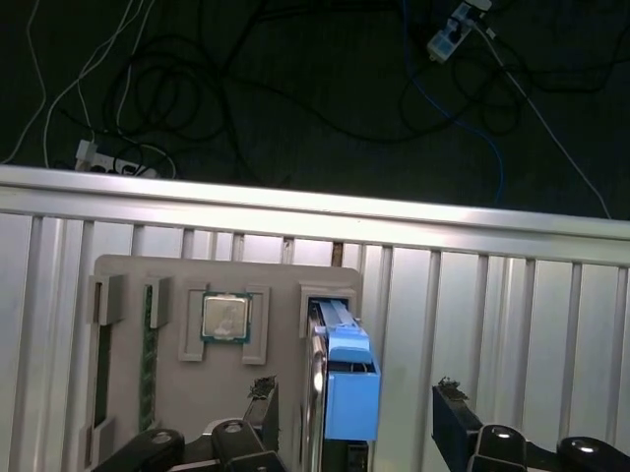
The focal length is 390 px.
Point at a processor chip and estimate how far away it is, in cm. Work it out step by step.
Position in the image: (224, 317)
Edges: (202, 316), (250, 317)
Span in the image = sqrt((250 - 202)^2 + (317 - 316)^2) = 48 px
Physical span ≈ 3.6 cm
Depth = focal length * physical span / span in the image = 390 * 3.6 / 48 = 29.2 cm
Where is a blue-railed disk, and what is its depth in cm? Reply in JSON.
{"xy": [340, 344], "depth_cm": 15.1}
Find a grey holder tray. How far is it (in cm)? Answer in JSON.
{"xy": [281, 280], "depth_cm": 30.2}
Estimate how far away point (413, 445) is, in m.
0.311
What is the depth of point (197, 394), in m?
0.298
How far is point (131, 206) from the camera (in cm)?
30.5
